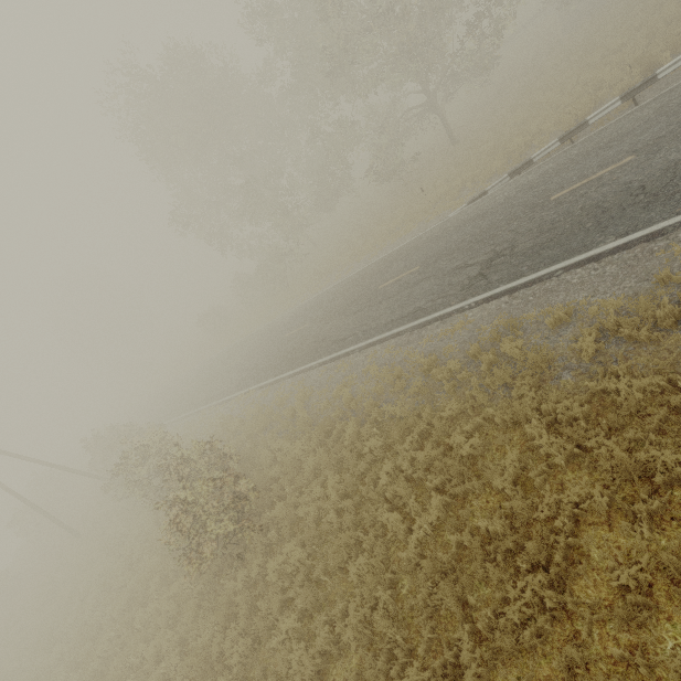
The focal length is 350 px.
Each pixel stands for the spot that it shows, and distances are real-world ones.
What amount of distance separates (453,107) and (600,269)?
111ft

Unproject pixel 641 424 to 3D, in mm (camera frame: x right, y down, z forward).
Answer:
(5124, 1426, 5974)

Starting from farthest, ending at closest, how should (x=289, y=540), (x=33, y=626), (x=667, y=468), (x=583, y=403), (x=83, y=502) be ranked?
1. (x=83, y=502)
2. (x=33, y=626)
3. (x=289, y=540)
4. (x=583, y=403)
5. (x=667, y=468)

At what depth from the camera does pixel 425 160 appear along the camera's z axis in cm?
2663

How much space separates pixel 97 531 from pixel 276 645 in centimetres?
1884

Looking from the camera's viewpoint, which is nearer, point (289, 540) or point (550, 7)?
point (289, 540)

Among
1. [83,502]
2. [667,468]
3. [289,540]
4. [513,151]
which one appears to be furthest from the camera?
[83,502]

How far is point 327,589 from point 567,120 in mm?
18695

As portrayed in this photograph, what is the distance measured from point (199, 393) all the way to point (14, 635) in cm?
1528

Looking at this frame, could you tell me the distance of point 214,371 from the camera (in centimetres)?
2743

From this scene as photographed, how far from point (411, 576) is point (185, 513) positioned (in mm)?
6764

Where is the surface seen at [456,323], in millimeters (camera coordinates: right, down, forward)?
(3620, -522, 11038)

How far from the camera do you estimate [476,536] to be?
603 centimetres

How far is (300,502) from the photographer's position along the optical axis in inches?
403

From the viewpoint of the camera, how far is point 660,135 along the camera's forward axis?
10.0m

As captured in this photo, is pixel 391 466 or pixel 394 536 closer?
pixel 394 536

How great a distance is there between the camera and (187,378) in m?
33.3

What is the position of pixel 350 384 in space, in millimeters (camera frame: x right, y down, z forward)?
(351, 1606, 12879)

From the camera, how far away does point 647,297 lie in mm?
7254

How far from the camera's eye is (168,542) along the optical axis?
33.5 feet

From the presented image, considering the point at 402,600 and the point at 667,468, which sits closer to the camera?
the point at 667,468
